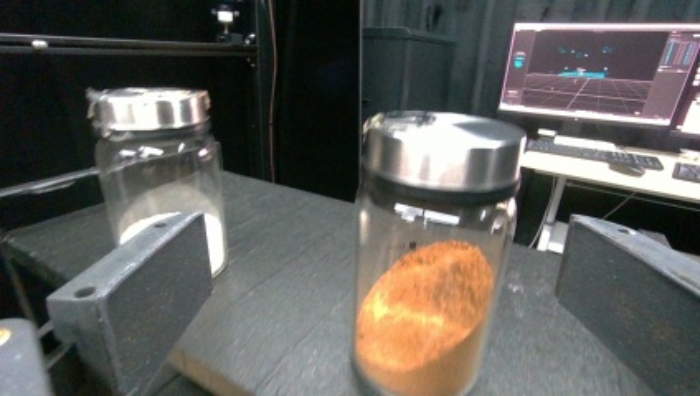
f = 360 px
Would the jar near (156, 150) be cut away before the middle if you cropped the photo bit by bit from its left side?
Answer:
yes
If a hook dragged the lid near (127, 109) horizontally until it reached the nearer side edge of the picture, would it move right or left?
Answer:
left
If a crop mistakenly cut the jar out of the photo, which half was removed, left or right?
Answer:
left
